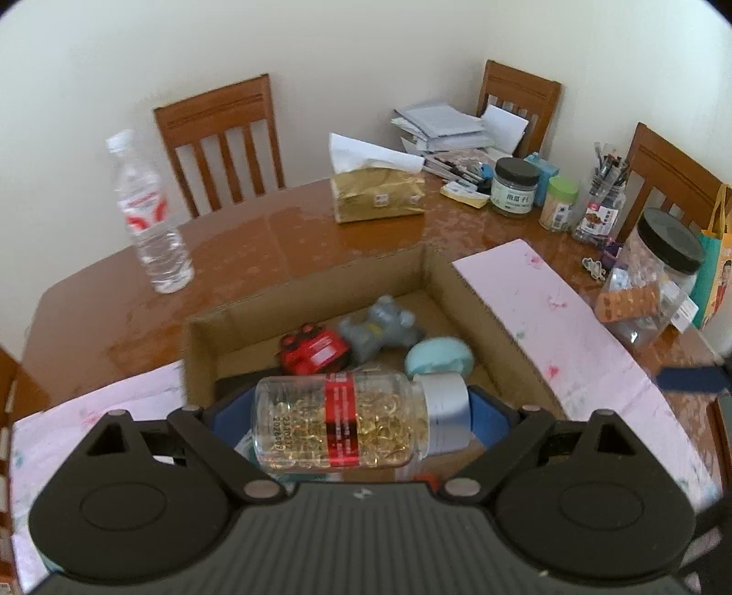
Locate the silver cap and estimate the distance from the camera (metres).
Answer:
(446, 412), 0.125 metres

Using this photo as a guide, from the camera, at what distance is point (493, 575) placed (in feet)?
0.12

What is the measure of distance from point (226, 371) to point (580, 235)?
0.51 metres

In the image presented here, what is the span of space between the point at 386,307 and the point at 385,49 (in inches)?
46.00

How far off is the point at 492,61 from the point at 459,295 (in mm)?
1313

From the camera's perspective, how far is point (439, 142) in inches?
39.40

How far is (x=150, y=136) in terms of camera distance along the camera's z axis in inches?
33.22

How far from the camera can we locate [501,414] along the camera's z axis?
10.6cm

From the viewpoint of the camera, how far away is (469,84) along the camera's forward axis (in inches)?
47.58

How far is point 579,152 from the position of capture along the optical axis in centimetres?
93.1

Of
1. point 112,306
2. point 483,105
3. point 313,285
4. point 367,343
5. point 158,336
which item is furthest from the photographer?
point 483,105

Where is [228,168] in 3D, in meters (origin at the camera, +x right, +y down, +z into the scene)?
(-0.446, -0.465, 1.007)

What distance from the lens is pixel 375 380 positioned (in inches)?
5.31

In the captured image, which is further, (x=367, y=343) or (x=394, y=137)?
(x=394, y=137)

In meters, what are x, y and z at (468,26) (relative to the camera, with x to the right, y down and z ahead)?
(0.438, -1.159, 0.995)

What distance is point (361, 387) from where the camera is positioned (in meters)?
0.13

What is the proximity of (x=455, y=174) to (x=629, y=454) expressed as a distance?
0.57 meters

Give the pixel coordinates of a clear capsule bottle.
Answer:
[341,421]

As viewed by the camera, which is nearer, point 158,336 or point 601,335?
point 601,335
